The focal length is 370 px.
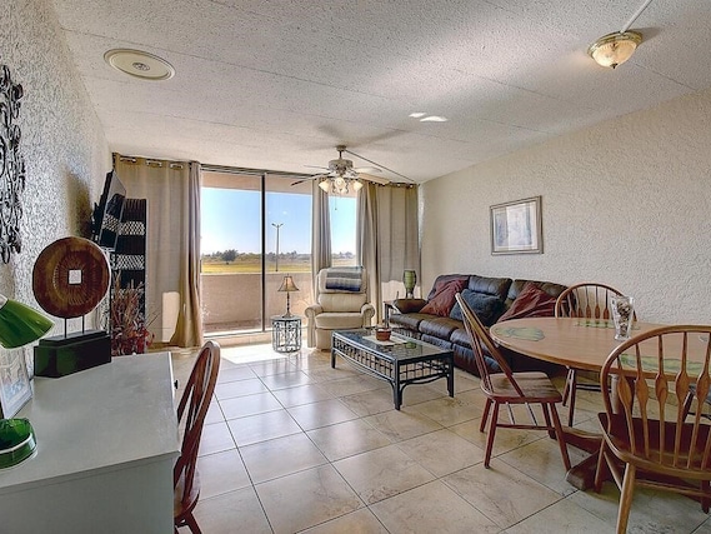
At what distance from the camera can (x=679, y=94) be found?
2864 mm

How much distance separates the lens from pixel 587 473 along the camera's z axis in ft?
6.43

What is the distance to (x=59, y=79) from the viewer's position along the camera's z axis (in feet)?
6.72

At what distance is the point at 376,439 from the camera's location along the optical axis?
2.47 metres

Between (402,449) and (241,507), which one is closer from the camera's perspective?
(241,507)

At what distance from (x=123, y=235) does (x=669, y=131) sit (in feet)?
16.4

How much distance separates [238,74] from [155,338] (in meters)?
3.59

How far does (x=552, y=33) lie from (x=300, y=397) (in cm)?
310

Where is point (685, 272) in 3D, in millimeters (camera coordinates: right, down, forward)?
(2605, 40, 2927)

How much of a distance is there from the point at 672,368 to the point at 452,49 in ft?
6.54

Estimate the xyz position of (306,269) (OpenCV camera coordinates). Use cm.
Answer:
(-76, 4, 583)

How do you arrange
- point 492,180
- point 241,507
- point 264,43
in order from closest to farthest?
point 241,507 < point 264,43 < point 492,180

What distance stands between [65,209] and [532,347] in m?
2.68

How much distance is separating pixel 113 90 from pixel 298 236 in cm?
319

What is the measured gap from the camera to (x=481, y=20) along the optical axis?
1.97 m

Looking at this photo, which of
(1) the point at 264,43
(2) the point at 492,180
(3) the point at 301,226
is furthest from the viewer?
(3) the point at 301,226

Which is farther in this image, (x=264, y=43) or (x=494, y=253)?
(x=494, y=253)

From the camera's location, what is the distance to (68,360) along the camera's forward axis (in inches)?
63.2

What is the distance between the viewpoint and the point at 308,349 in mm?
4923

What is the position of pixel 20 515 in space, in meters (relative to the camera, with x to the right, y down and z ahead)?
(-0.72, 0.54, 0.81)

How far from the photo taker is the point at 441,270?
5.77 m

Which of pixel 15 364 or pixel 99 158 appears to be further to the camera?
pixel 99 158

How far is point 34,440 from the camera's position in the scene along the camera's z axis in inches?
37.9
